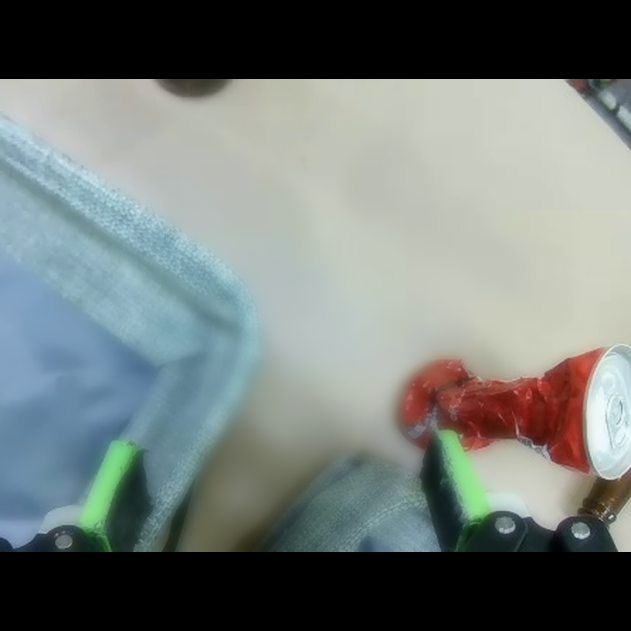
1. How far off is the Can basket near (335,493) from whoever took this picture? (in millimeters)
approx. 214 millimeters
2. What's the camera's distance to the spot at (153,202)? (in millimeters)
approx. 258 millimeters
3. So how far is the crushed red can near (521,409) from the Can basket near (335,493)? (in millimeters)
approx. 86 millimeters
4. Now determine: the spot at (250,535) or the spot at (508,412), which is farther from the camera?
the spot at (250,535)
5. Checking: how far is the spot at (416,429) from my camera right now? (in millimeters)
approx. 259 millimeters
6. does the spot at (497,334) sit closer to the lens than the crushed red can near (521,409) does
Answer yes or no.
no
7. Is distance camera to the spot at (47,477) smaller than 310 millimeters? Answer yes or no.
yes
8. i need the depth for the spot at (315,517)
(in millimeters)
approx. 206 millimeters
